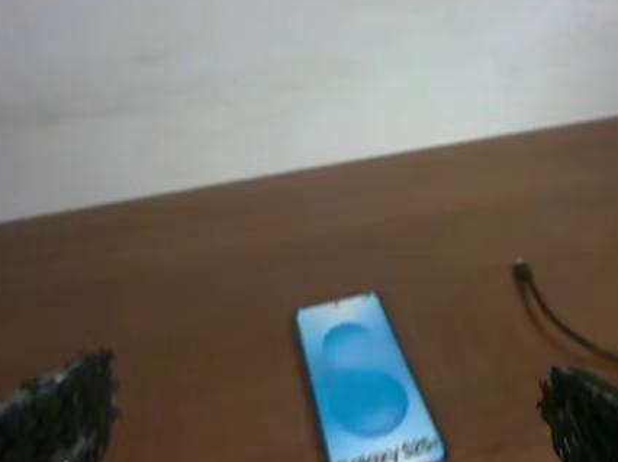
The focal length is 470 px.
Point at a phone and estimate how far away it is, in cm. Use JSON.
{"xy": [385, 445], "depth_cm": 31.1}
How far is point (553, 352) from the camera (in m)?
0.36
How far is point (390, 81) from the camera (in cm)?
60.0
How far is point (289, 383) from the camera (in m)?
0.36
